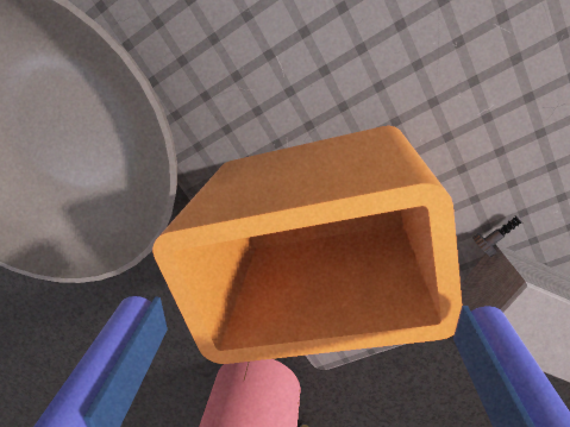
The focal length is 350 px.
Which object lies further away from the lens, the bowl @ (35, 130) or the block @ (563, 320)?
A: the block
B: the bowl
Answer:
B
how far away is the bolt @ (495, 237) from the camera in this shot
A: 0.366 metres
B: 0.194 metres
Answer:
B
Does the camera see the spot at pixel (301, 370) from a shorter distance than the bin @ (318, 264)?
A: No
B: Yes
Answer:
A
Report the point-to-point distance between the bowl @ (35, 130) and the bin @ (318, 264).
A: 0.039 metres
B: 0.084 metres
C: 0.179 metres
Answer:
C
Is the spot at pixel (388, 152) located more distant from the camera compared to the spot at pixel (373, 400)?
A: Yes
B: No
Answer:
B
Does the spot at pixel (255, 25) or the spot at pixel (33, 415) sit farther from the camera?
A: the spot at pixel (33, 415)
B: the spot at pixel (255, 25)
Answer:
A
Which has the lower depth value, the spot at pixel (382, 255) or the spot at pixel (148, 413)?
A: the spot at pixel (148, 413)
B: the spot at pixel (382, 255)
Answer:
B
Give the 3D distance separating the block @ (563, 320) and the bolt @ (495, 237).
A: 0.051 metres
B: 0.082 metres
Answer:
A
